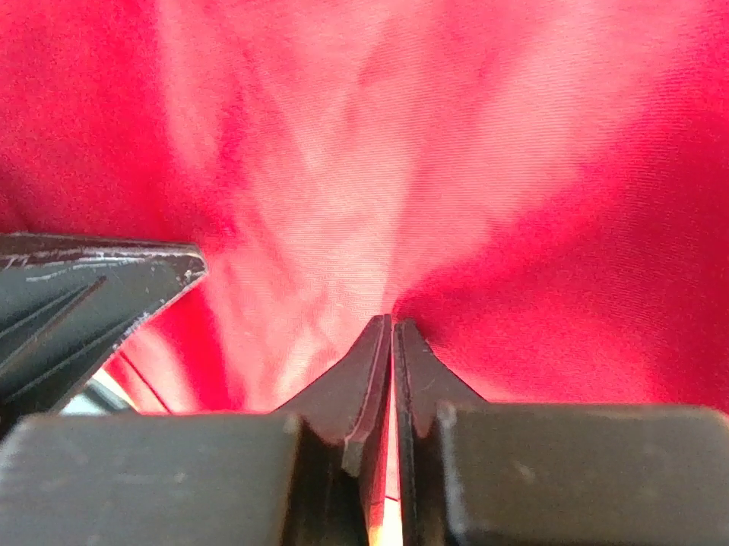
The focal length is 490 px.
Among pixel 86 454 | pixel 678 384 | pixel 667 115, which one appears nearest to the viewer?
pixel 86 454

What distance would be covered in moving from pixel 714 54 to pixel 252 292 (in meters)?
0.15

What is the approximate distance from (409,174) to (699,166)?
0.06 metres

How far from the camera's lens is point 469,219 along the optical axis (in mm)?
120

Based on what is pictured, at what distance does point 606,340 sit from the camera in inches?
4.64

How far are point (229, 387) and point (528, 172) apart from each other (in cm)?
15.7

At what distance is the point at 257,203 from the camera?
15.3 centimetres

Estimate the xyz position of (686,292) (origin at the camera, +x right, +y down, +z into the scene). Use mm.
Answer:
(72, 4, 104)

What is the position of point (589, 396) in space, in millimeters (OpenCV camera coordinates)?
(59, 33, 125)

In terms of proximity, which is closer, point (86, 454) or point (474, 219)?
point (86, 454)

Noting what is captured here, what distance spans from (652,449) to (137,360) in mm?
218

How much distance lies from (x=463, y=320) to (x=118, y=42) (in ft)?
0.42

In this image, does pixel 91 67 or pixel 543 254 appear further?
pixel 91 67

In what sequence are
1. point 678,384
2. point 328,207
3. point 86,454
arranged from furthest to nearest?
point 328,207, point 678,384, point 86,454

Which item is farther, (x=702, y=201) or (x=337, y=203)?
(x=337, y=203)

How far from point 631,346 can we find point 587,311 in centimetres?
1.4

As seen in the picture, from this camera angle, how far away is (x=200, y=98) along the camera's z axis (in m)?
0.14

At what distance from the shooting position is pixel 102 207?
0.17 metres

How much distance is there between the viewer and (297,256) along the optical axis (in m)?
0.15

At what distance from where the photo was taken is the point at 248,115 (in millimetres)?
140

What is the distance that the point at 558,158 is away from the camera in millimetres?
104

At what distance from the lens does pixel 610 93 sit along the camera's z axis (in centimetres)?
9.4

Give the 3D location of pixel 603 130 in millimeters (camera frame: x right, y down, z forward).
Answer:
(49, -29, 97)
